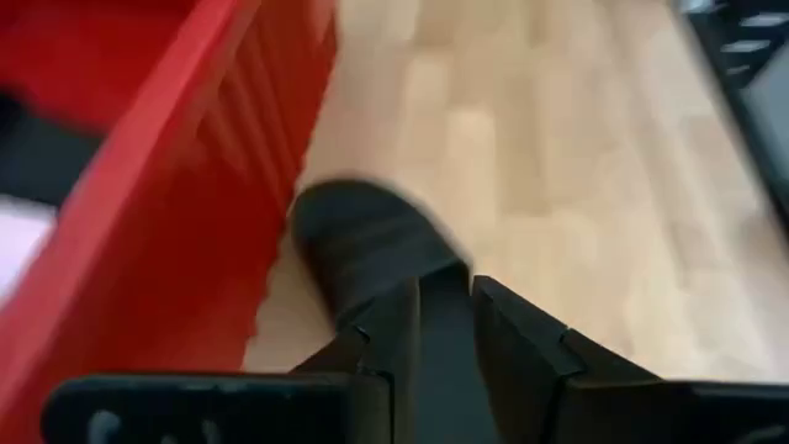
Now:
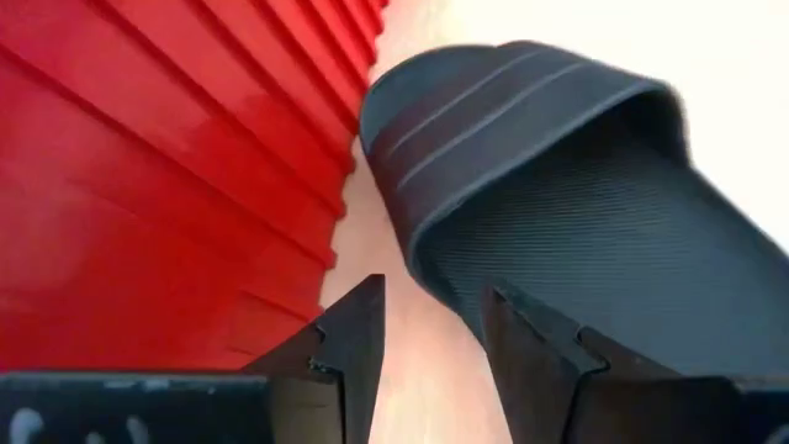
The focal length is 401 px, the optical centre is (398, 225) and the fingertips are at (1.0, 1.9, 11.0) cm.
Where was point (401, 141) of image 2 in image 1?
[330, 246]
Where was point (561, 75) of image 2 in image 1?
[425, 241]
